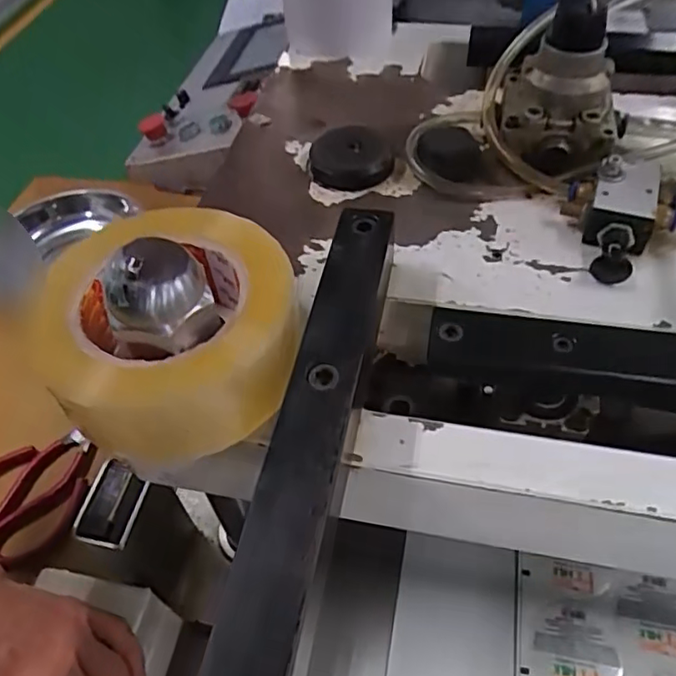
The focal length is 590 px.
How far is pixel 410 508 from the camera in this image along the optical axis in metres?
0.29

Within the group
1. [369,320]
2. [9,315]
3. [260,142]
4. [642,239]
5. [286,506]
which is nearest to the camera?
[286,506]

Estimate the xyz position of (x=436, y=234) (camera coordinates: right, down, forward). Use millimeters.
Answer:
(61, -64, 366)

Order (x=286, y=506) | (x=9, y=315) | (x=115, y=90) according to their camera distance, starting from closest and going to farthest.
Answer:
(x=286, y=506) < (x=9, y=315) < (x=115, y=90)

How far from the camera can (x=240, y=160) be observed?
1.643ft

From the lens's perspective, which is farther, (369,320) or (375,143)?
(375,143)

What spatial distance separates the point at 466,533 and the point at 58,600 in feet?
0.84

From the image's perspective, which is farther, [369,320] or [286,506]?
[369,320]

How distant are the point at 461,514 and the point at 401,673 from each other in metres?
0.14

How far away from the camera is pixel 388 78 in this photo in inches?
20.25

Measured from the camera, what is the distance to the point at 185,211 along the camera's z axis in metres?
0.32

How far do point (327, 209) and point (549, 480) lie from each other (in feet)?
0.74

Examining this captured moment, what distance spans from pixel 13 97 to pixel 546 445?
115.9 centimetres

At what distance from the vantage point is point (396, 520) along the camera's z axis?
0.31 metres

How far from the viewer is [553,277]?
1.128 feet

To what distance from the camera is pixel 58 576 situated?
1.278 feet

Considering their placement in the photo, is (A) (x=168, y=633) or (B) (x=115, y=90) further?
(B) (x=115, y=90)

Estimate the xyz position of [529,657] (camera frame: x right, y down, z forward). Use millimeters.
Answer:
(116, 194, 358)

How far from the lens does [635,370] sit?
0.27 metres

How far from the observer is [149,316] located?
24.9cm

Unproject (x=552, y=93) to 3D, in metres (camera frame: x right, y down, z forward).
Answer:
(0.140, -0.160, 0.385)

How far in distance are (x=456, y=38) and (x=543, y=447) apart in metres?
0.40

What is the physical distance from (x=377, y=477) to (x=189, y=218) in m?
0.17
